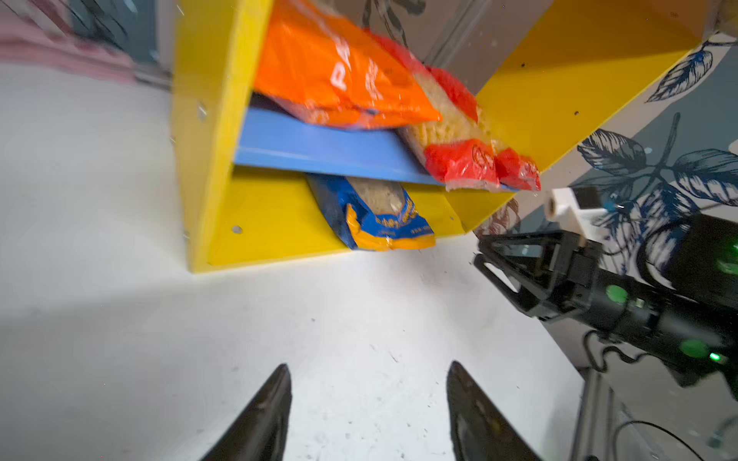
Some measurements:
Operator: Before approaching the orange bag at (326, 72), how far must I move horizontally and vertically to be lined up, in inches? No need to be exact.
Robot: left 1 in, then up 4 in
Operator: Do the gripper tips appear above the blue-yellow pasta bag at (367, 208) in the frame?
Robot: no
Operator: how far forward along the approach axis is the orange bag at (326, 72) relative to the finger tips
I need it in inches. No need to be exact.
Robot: roughly 6 in
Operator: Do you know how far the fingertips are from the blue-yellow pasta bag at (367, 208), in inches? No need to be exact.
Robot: roughly 9 in
